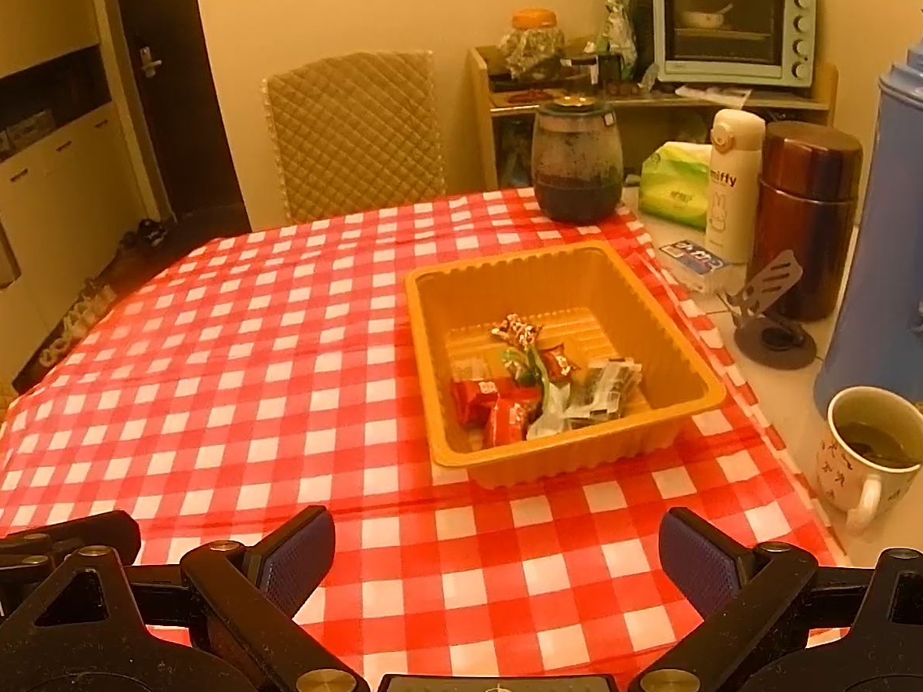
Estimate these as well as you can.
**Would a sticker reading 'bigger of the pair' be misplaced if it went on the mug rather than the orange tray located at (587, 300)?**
yes

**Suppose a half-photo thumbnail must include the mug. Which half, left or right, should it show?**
right

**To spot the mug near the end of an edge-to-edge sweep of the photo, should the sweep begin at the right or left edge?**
left

